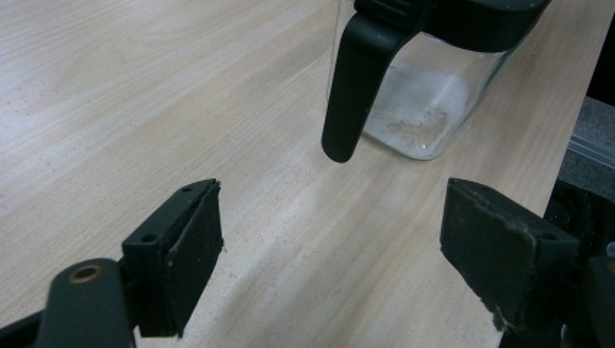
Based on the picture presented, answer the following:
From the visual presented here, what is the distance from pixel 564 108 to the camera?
199 mm

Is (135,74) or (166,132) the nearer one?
(166,132)

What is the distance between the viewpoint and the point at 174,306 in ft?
0.217

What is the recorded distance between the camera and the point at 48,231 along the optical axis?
13.2cm

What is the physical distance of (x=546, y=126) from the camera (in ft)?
0.617

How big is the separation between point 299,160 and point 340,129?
41 mm

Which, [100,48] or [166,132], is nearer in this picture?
[166,132]

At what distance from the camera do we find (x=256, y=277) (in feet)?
0.418

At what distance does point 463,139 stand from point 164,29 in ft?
0.685

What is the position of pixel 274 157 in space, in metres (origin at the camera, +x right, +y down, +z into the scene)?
(-0.017, -0.009, 0.162)

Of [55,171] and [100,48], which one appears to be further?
[100,48]

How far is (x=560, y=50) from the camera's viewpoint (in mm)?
237

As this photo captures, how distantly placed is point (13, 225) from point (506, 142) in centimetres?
24.5

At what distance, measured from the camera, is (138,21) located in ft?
0.729

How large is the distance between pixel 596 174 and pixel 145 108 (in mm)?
1179

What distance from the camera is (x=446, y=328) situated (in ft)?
0.398

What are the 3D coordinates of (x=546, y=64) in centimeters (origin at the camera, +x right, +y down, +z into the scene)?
(17.2, -7.9, 22.5)

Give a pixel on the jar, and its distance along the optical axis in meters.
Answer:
(424, 109), 0.140 meters
